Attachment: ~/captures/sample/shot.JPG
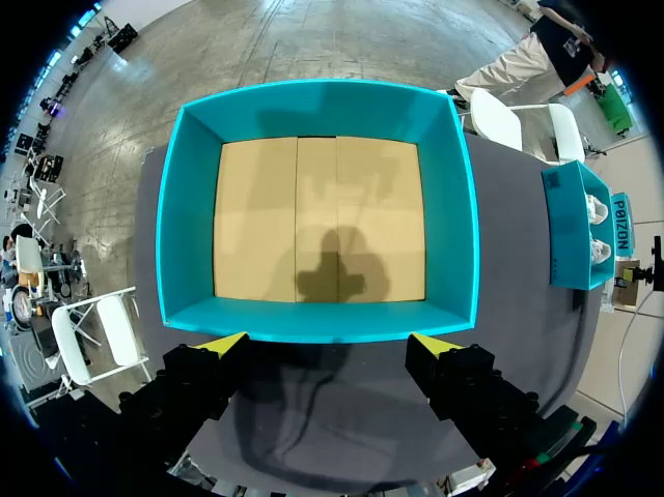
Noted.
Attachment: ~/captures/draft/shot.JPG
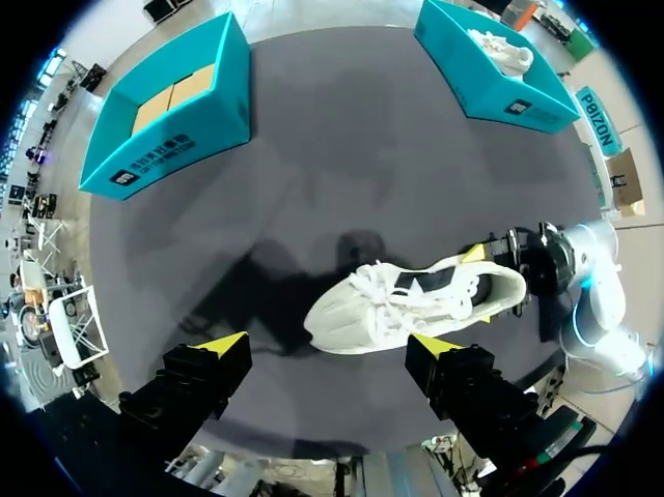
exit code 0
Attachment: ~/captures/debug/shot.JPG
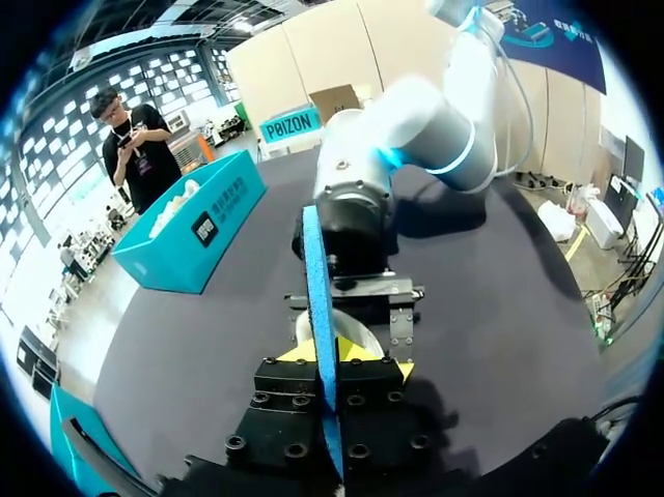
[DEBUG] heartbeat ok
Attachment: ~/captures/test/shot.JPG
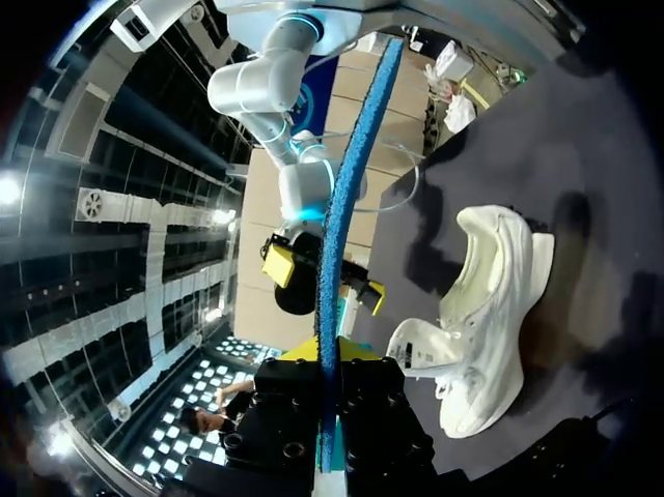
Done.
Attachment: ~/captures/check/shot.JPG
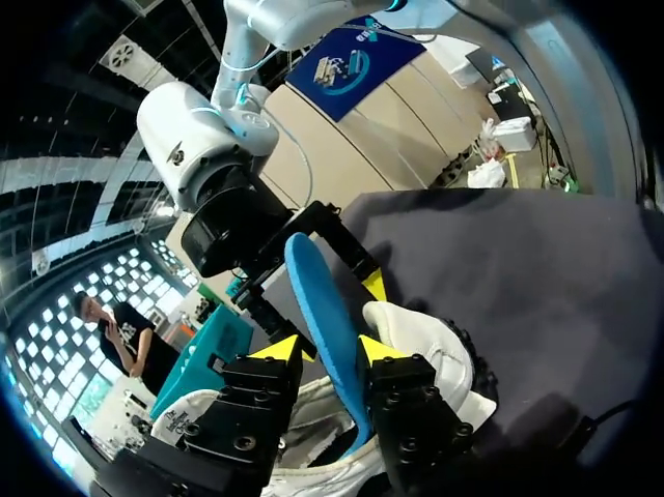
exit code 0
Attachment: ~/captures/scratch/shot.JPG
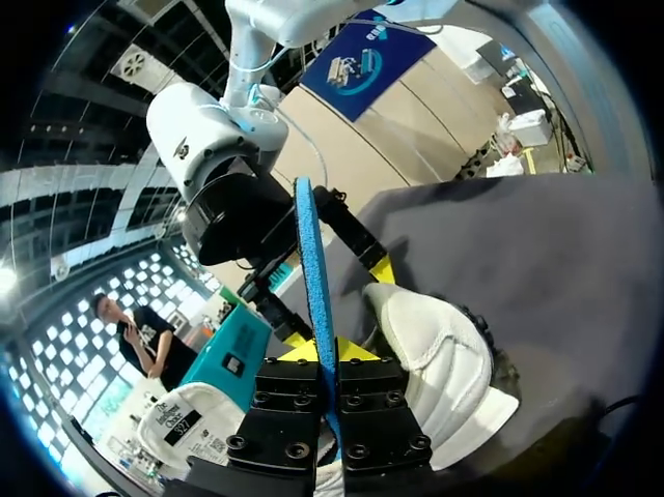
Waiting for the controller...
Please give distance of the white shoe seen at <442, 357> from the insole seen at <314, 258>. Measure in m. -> 0.078
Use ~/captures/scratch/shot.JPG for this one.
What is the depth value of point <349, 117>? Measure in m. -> 1.575
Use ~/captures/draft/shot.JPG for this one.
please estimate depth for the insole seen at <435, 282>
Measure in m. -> 0.232
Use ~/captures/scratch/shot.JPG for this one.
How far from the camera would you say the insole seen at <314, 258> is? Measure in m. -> 0.099
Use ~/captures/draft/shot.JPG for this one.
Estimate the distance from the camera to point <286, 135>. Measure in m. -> 0.314
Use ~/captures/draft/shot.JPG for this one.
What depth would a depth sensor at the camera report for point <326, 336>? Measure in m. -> 0.253
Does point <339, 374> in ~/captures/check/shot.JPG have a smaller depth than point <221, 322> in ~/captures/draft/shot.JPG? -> yes
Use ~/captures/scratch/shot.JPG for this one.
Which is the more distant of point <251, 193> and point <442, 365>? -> point <251, 193>
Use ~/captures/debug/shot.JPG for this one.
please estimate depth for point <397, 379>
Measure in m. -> 0.073
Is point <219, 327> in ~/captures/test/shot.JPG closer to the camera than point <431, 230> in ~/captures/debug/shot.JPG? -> no
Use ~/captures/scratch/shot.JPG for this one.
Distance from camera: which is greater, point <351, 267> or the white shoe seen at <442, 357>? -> point <351, 267>
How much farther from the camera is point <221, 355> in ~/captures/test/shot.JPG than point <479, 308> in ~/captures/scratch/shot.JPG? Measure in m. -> 6.103
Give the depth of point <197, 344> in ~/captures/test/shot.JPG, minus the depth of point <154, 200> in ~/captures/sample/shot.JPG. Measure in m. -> 5.899
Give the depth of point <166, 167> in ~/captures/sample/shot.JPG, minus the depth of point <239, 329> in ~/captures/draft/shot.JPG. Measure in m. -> -0.115
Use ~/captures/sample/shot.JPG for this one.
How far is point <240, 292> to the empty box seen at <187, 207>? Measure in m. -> 0.160
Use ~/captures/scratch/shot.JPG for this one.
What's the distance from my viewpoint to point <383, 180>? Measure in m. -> 2.004
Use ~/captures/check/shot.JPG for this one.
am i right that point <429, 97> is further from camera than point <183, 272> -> no
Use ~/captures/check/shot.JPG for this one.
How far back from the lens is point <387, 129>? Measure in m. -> 1.896
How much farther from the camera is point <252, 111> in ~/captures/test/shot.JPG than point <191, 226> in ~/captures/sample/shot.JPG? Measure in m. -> 0.086
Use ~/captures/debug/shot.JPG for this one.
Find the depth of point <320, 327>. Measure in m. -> 0.090
